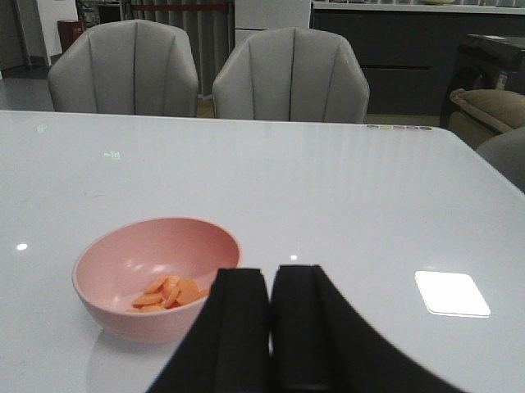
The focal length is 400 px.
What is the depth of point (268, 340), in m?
0.09
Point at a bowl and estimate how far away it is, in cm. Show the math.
Location: (113, 272)
Endpoints: (105, 329), (192, 218)
Size in the image = √((192 − 105)² + (329 − 218)²) = 141 px
True size ≈ 12.7 cm
Depth = focal length × true size ÷ size in the image = 400 × 12.7 ÷ 141 = 36.0 cm
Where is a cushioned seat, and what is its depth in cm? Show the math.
Location: (128, 67)
Endpoints: (54, 64), (195, 69)
Size in the image = √((195 − 54)² + (69 − 64)²) = 141 px
True size ≈ 44.0 cm
Depth = focal length × true size ÷ size in the image = 400 × 44.0 ÷ 141 = 124.8 cm
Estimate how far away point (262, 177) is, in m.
0.64
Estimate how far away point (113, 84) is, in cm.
134.8
